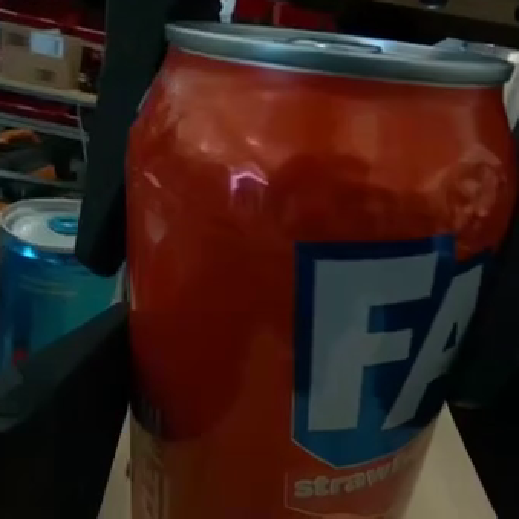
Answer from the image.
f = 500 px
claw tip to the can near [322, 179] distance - 5.7 centimetres
